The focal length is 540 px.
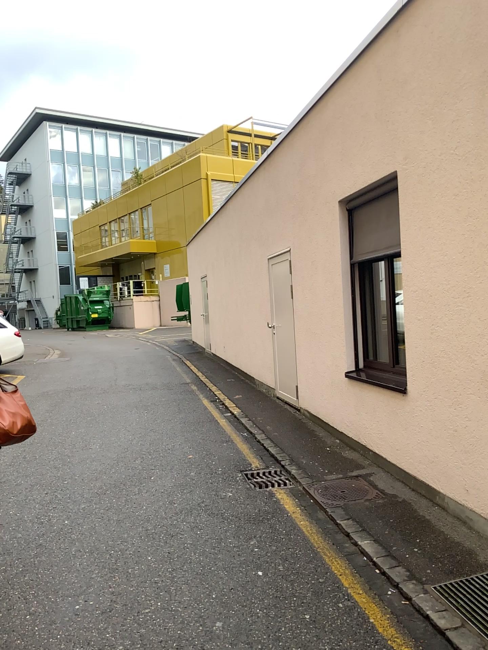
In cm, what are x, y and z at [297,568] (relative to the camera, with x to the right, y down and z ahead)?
(32, 147, 317)

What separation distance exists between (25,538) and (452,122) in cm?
390

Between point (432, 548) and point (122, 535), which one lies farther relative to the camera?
point (122, 535)

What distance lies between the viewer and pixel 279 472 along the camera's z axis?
16.1 ft

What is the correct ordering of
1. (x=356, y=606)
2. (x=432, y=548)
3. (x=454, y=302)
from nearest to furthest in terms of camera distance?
(x=356, y=606) → (x=432, y=548) → (x=454, y=302)

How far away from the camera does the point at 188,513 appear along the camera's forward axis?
4.03 metres

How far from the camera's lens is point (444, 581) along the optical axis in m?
2.93

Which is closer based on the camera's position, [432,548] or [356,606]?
[356,606]

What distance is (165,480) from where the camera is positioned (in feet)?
15.7

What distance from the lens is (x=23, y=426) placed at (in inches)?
129

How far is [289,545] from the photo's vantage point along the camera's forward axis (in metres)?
3.46

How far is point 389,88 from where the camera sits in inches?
165

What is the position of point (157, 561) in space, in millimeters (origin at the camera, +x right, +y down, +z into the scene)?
(-517, 1475, 3273)

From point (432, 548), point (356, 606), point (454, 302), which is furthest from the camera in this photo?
point (454, 302)

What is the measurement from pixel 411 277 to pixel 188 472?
8.70 feet

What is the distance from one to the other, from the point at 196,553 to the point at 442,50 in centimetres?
356

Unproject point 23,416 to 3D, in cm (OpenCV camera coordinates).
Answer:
(-134, 60, 329)

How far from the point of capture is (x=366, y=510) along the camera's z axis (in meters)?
3.91

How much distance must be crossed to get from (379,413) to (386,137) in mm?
2323

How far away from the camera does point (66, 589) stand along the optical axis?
2994 millimetres

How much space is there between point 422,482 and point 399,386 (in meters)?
0.75

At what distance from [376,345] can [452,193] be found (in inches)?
69.8
